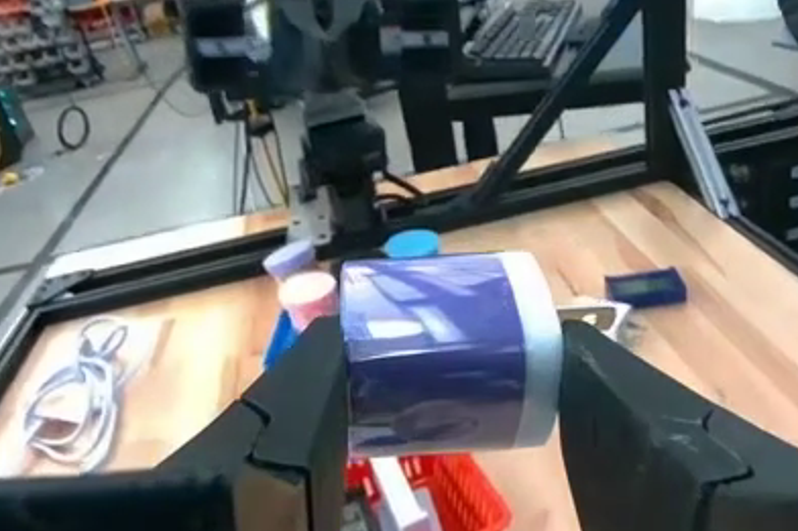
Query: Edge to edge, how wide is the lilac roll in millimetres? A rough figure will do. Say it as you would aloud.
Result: thirty-one millimetres
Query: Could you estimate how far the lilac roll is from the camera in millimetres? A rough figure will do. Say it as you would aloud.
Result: ninety-four millimetres
